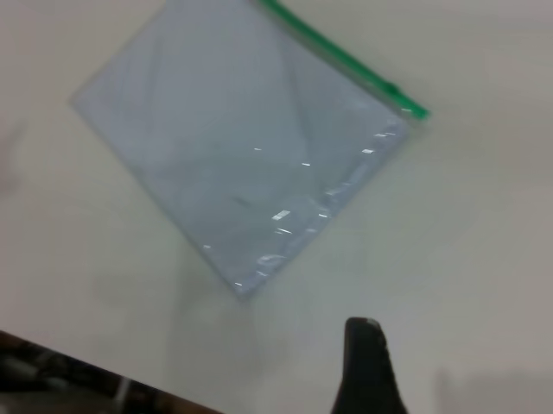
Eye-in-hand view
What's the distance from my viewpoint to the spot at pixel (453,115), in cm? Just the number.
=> 46.2
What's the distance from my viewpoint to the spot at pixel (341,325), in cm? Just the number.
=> 43.7
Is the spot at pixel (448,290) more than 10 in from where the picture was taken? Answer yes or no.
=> Yes
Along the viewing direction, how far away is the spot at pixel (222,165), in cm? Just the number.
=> 51.2
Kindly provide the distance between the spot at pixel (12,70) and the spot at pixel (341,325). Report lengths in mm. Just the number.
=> 486
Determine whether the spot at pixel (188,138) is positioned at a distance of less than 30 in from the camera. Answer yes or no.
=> Yes
